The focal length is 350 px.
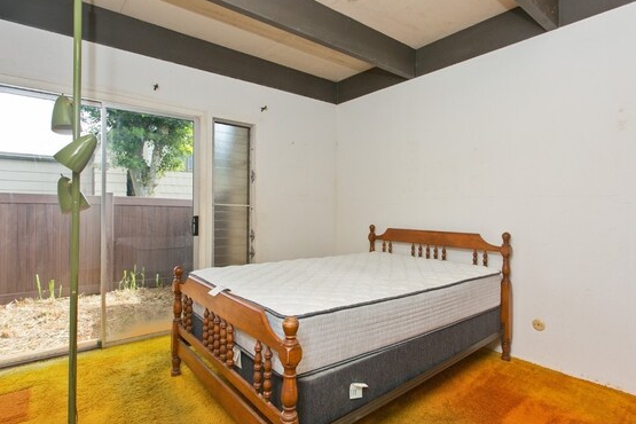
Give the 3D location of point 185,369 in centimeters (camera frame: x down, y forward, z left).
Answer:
(112, 253, 94)

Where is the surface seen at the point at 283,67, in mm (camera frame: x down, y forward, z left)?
(-1619, 3929, 377)

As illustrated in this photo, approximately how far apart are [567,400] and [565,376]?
358 millimetres

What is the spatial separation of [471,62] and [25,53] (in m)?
3.45

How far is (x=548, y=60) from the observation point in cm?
252

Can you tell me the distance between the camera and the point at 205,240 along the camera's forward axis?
3.42 metres

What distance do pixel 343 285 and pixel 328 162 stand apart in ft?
8.12

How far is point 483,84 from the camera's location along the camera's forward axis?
2.91 meters

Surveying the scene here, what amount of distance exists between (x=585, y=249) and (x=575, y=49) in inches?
54.9

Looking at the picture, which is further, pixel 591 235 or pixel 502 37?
pixel 502 37

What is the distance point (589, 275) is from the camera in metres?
2.31

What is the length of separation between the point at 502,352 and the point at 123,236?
3291 mm

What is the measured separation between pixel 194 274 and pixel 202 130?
1605mm

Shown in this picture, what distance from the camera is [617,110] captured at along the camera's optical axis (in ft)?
7.21

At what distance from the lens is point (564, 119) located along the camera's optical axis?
2.44 metres

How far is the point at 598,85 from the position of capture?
89.7 inches

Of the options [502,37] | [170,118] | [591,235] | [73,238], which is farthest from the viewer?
[170,118]

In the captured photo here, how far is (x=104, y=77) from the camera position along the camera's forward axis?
2.89 m

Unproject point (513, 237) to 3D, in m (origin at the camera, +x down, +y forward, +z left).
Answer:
(0.20, 2.70, -1.55)

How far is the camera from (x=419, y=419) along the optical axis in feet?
6.29

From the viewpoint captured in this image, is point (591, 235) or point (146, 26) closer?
point (591, 235)

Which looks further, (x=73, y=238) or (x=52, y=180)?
(x=52, y=180)

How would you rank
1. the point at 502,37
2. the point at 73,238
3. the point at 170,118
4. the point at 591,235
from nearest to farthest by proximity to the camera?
the point at 73,238
the point at 591,235
the point at 502,37
the point at 170,118
